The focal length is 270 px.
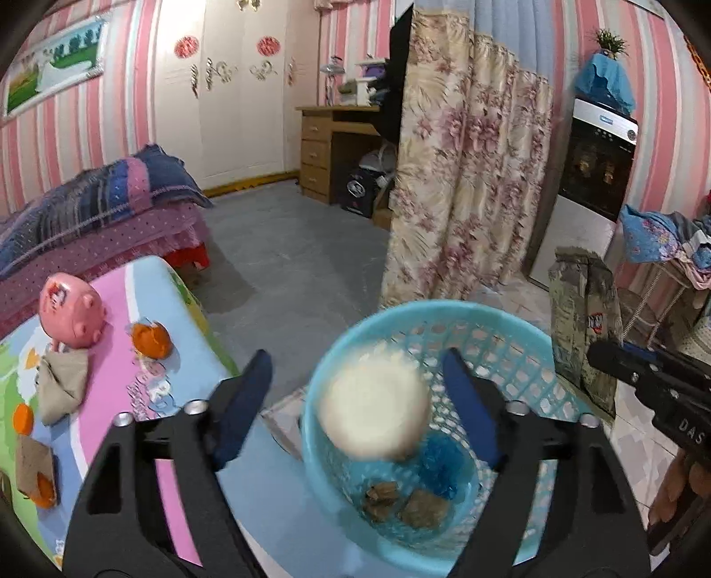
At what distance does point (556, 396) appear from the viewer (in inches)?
7.99

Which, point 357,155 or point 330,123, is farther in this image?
point 357,155

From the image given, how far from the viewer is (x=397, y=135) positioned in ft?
3.781

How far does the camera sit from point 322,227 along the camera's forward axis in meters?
1.620

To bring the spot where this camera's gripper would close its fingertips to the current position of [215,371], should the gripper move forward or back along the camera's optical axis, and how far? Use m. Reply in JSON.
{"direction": "forward", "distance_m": 0.073}

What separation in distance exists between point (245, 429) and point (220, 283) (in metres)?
1.182

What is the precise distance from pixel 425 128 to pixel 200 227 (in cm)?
81.0

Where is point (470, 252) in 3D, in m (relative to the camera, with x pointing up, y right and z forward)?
(0.099, 0.374, 0.839)

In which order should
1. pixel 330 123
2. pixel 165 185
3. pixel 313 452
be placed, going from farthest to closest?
pixel 330 123 > pixel 165 185 > pixel 313 452

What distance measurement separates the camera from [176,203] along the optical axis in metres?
0.782

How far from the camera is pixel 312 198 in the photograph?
2076 mm

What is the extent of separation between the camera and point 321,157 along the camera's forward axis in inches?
71.41

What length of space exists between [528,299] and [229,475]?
1358mm

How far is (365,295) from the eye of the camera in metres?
1.111

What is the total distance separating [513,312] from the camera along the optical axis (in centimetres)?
104.8

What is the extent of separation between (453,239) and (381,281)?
493 mm

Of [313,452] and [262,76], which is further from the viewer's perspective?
[262,76]

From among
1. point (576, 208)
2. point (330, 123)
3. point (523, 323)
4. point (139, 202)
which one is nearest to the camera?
point (523, 323)

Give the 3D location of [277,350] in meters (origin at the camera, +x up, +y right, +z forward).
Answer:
(-0.219, -0.251, 0.850)

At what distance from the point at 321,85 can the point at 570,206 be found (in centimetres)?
244.2

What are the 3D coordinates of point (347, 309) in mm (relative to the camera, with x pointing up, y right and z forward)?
(-100, -29, 1036)

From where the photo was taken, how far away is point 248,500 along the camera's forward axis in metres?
0.121

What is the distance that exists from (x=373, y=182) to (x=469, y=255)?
1.026 metres

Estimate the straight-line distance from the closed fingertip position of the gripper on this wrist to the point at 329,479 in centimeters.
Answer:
7.9

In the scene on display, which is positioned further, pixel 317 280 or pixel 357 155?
pixel 357 155

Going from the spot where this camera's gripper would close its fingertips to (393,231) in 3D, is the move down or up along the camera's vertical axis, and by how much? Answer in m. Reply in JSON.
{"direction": "up", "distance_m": 0.165}

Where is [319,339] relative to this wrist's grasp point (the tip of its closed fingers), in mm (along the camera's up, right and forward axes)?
(-154, -120, 776)
